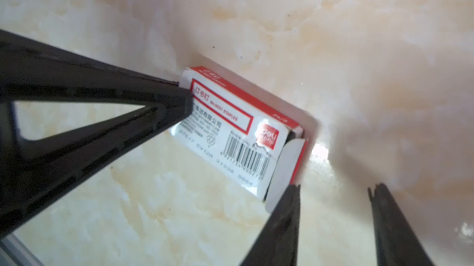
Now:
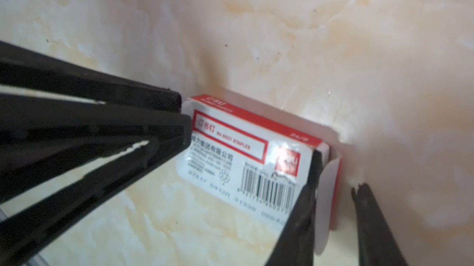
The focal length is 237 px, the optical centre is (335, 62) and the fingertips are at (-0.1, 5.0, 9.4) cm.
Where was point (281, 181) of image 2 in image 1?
[260, 151]
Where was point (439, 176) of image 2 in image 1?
[391, 148]
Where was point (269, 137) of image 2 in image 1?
[255, 113]
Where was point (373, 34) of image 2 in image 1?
[336, 34]
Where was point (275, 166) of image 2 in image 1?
[256, 138]
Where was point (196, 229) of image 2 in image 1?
[187, 213]
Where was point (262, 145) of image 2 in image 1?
[248, 119]
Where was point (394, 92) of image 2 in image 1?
[354, 81]
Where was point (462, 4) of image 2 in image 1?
[404, 8]
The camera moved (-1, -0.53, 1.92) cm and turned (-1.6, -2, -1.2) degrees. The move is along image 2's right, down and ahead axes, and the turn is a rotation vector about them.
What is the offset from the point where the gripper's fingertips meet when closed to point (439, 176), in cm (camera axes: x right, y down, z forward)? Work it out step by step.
In image 1: (391, 148)
Lens distortion: small
Without the rotation = (391, 148) rotated by (1.6, 2, 1.2) degrees = (397, 143)
Disparity in x = 397 - 439 = -42 px
Pixels from centre = 397 - 335 = 62 px
Depth = (focal length × move right - pixels from centre × move ahead) / disparity = (237 × (-1) - 62 × 1.92) / (-42) = (-237 - 119.04) / (-42) = -356.04 / (-42) = 8.5 cm
Right of the camera ≈ 3.7 cm
Down from the camera ≈ 3.8 cm
From the fingertips = (right, down, depth) - fingertips = (3.7, 3.8, 8.5) - (-0.1, 5.0, 9.4) = (3.8, -1.2, -0.9) cm
Between the fingers? maybe
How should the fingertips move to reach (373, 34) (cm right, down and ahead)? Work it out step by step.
In image 1: (336, 34)
Lens distortion: small
Without the rotation = (336, 34) rotated by (1.6, 2, 1.2) degrees = (345, 27)
Disparity in x = 345 - 373 = -28 px
Pixels from centre = 345 - 335 = 10 px
Depth = (focal length × move right - pixels from centre × move ahead) / disparity = (237 × (-1) - 10 × 1.92) / (-28) = (-237 - 19.2) / (-28) = -256.2 / (-28) = 9.2 cm
Right of the camera = (x - centre x) × depth / focal length = (373 - 335) × 9.2 / 237 = 1.5 cm
Down from the camera = (y - centre y) × depth / focal length = (34 - 62) × 9.2 / 237 = -1.1 cm
From the fingertips = (right, down, depth) - fingertips = (1.5, -1.1, 9.2) - (-0.1, 5.0, 9.4) = (1.6, -6.1, -0.2) cm
Between the fingers? no
